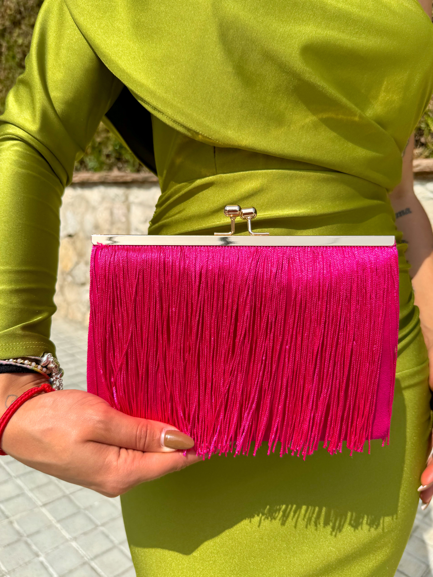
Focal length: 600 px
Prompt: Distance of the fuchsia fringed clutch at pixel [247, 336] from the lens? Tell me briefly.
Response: Close to 457 mm.

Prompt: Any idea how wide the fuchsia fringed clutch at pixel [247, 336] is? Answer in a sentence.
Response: It's about 235 mm across.

